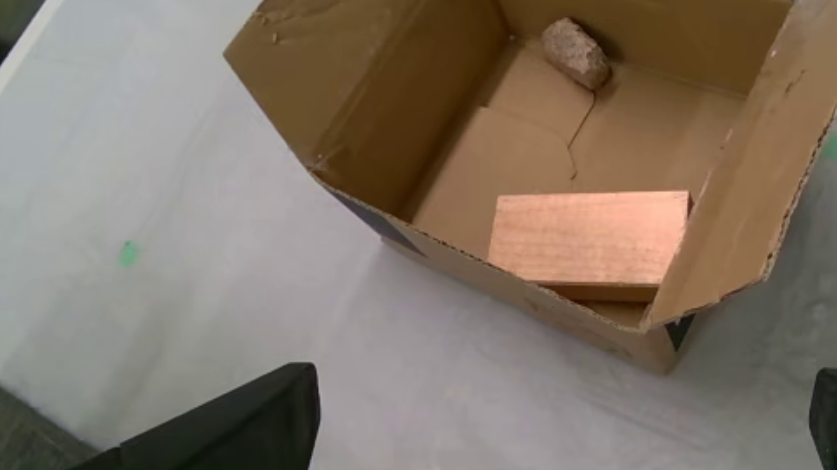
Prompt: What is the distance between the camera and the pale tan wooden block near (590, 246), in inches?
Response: I'd estimate 16.4 in.

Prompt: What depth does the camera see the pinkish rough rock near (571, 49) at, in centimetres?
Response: Looks like 48.0 cm.

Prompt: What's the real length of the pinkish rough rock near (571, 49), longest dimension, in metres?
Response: Best guess, 0.061 m.

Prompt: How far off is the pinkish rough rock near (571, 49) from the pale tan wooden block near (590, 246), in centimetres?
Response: Estimated: 15.7 cm.

